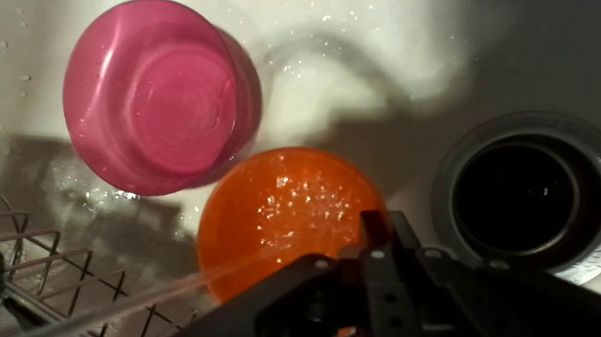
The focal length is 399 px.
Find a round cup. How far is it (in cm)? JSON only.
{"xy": [163, 103], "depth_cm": 29.2}
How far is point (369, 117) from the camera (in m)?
0.27
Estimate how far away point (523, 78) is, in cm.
24.3
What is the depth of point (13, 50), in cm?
26.1
